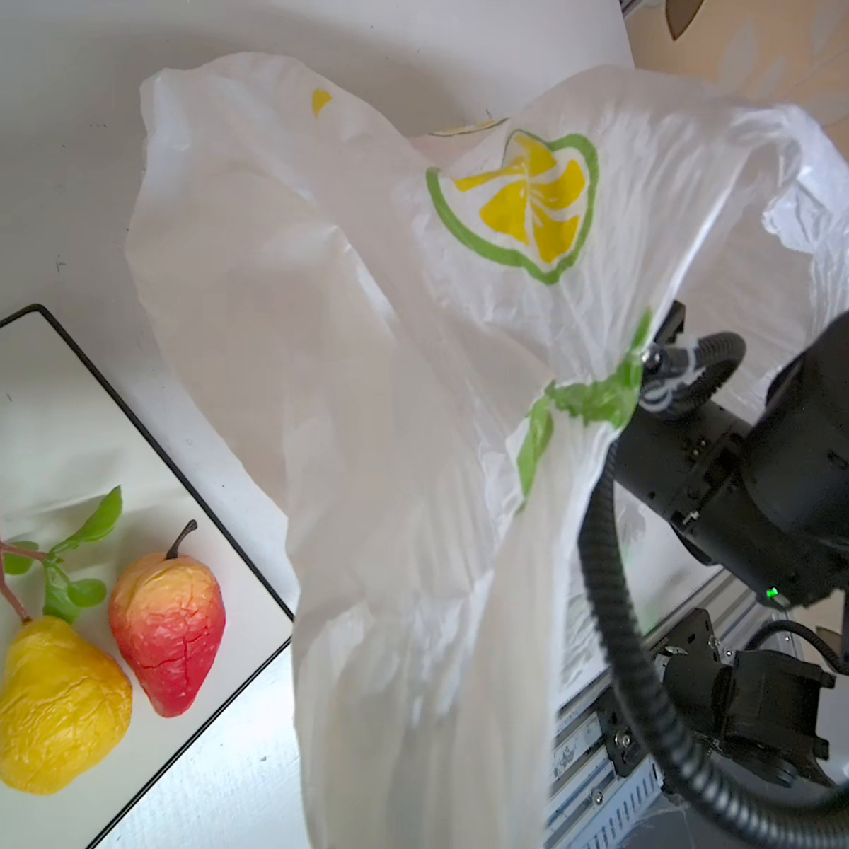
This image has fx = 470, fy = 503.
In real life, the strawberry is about 6.8 cm long.
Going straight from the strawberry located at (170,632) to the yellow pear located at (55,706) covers 4.6 cm.
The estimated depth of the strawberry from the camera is 22.0 cm.
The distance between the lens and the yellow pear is 19.4 cm.
